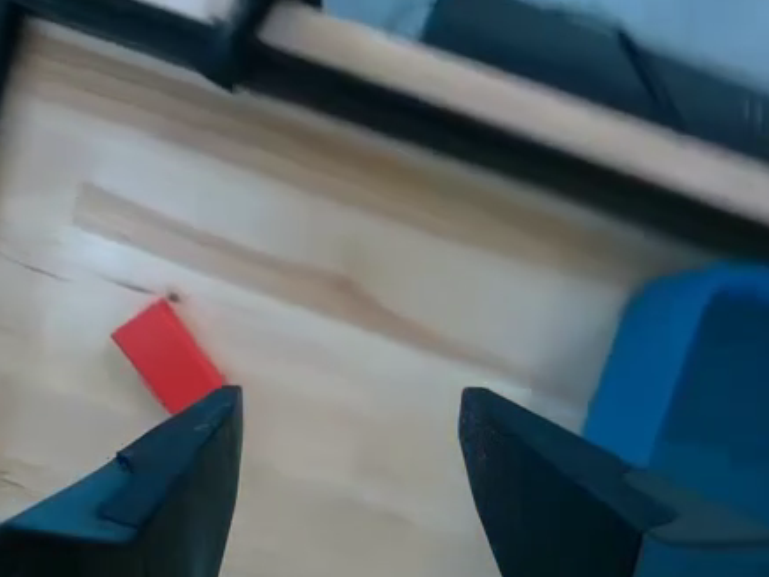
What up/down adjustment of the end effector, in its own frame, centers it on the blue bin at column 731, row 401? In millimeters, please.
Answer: The gripper should go 84 mm down.
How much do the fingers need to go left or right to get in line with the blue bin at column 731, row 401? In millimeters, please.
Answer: Something like 205 mm to the right.
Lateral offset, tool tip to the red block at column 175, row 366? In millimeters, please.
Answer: Something like 79 mm to the left.
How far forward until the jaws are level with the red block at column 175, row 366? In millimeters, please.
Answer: 167 mm along the approach axis.
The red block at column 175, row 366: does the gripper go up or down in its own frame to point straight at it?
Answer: It's down.
